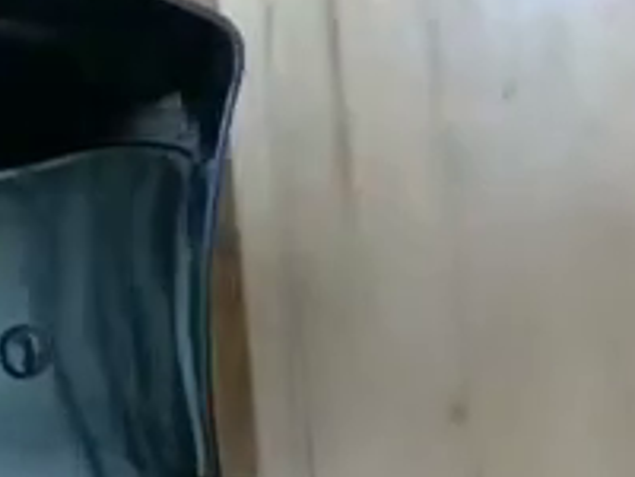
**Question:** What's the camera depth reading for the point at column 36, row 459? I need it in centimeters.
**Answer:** 14.3

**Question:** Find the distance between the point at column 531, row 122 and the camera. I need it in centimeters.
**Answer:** 15.3

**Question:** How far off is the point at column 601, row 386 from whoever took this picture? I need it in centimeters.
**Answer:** 15.0

